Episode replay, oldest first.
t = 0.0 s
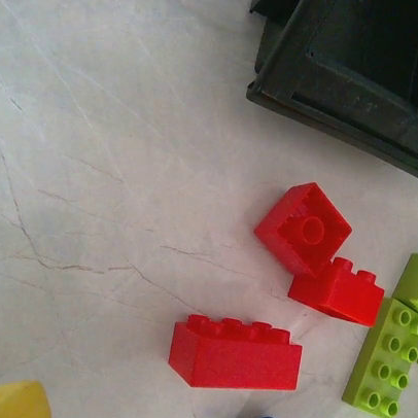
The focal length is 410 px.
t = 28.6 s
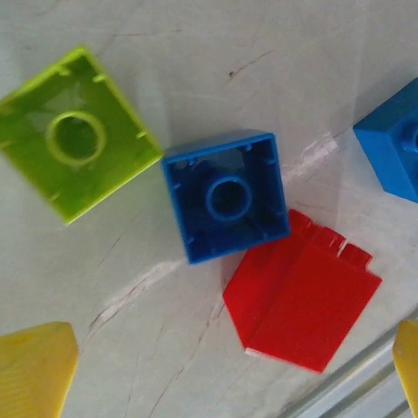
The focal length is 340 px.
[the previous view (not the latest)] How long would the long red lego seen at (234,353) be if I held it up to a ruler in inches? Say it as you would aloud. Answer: two inches
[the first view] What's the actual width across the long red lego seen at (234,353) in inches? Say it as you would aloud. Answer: one inch
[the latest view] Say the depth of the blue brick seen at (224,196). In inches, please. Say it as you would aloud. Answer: four inches
